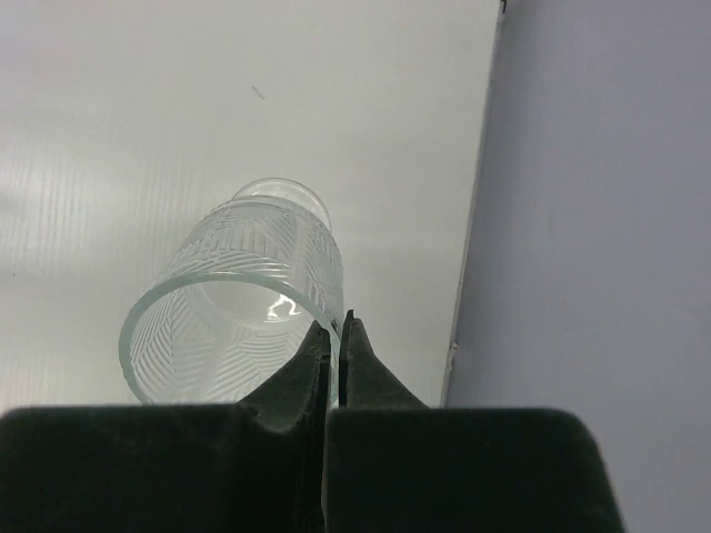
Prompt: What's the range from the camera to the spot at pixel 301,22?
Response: about 359 mm

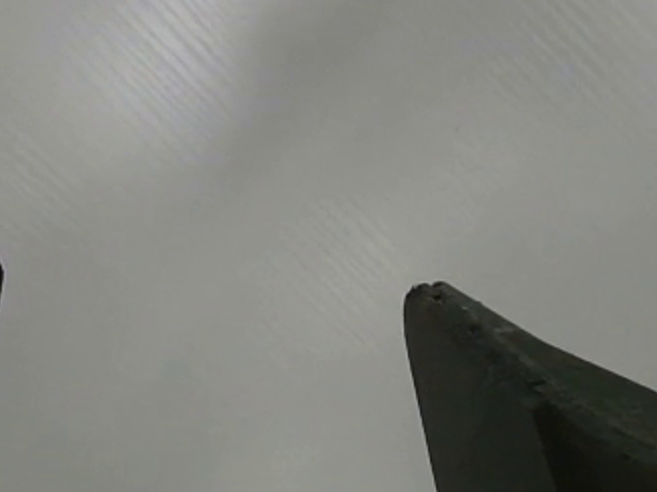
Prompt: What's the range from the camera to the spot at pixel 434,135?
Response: about 321 mm

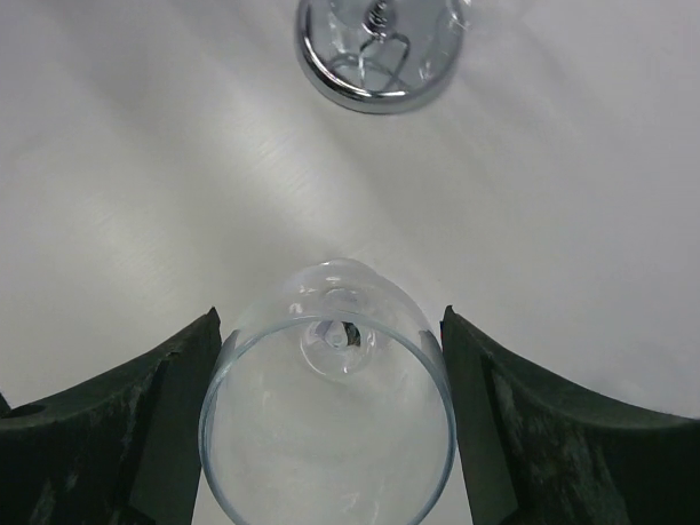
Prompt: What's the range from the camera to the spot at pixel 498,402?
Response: about 91 mm

